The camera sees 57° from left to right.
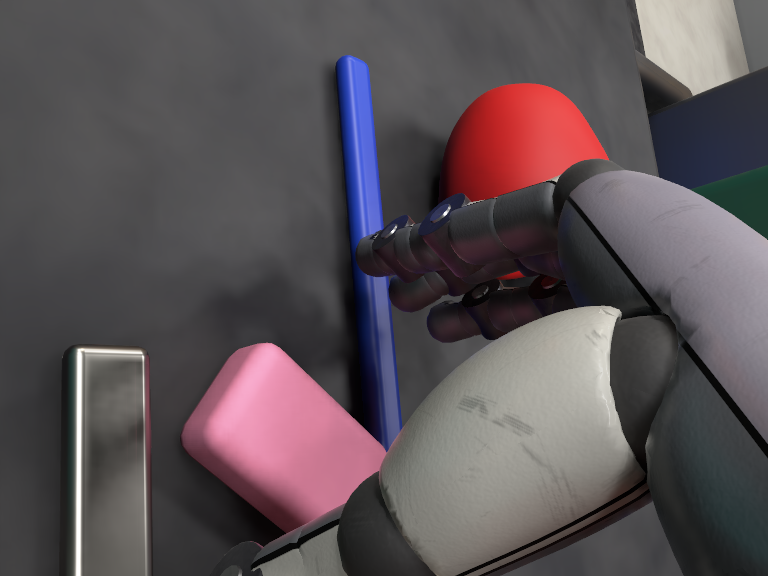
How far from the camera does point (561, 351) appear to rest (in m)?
0.080

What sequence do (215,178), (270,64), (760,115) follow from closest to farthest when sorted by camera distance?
(215,178) → (270,64) → (760,115)

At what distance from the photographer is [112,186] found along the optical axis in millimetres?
163

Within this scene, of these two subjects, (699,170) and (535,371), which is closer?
(535,371)

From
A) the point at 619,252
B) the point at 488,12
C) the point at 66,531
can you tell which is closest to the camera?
the point at 619,252

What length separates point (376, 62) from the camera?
24.3cm

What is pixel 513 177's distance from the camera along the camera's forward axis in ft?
0.703

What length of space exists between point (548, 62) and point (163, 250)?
0.768ft

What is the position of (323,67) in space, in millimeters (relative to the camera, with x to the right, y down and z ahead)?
(-19, -70, 223)

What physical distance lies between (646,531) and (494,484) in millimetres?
258

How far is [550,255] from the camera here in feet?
0.490

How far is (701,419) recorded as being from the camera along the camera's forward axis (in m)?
0.068

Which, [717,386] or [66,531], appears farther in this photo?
[66,531]

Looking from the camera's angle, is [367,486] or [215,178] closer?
[367,486]

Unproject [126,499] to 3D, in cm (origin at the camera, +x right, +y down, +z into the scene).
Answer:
(-5.2, 4.3, 14.3)

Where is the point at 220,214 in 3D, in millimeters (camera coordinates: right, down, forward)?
(-42, -19, 183)

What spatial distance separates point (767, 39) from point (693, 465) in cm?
514.3

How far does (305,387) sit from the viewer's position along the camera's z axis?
16.7 cm

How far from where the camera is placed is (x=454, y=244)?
147 millimetres

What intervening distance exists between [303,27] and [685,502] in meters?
0.192

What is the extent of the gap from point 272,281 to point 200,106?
50 mm

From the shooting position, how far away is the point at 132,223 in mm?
165

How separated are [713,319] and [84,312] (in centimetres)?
12.6
